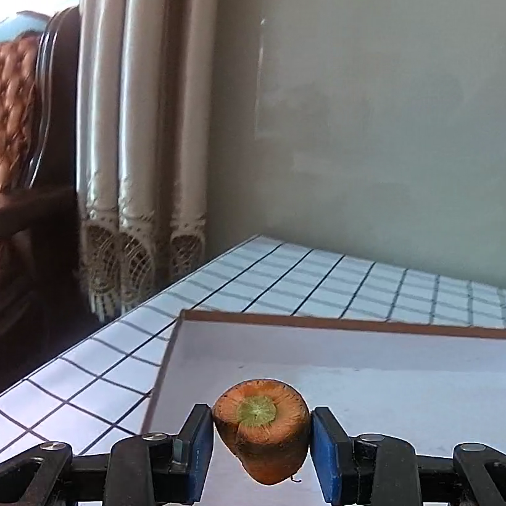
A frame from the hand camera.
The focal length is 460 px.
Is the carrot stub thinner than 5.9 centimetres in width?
yes

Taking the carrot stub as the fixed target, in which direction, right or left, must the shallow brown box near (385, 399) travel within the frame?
left

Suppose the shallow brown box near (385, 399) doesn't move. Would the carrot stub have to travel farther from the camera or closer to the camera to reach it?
farther

